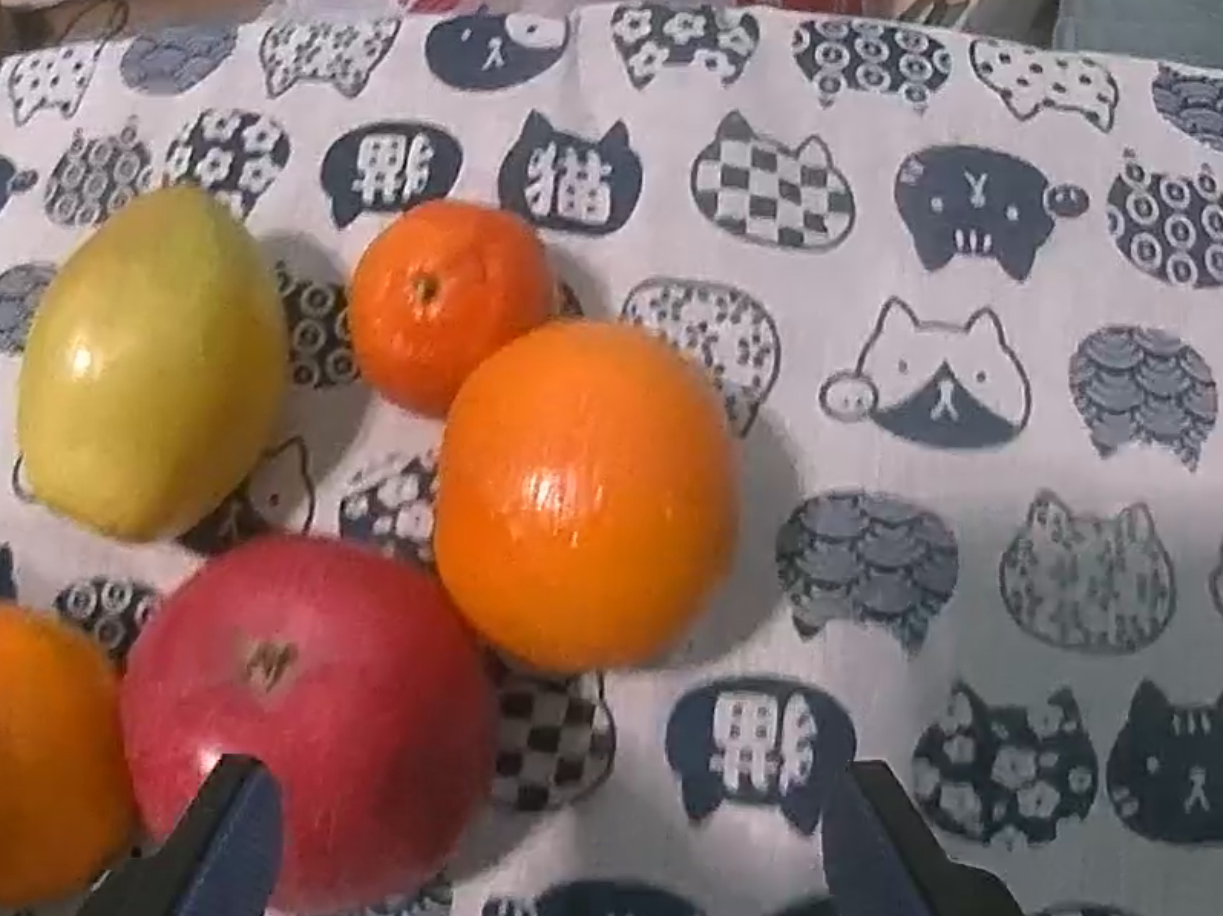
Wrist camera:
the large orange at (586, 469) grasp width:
5 cm
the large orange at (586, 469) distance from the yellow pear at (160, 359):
9 cm
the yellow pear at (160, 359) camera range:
18 cm
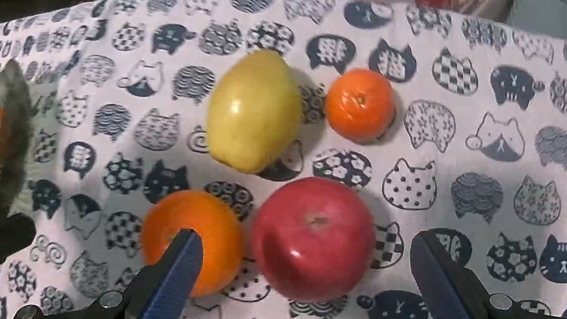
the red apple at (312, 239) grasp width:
7 cm
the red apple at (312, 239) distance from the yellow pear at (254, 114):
8 cm
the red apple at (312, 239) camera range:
15 cm
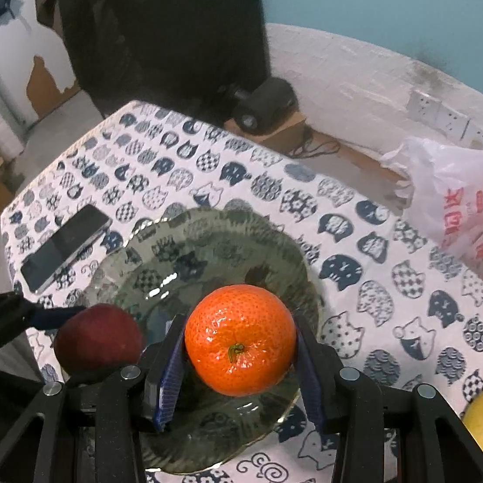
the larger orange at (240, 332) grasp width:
4 cm
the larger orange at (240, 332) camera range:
9 cm
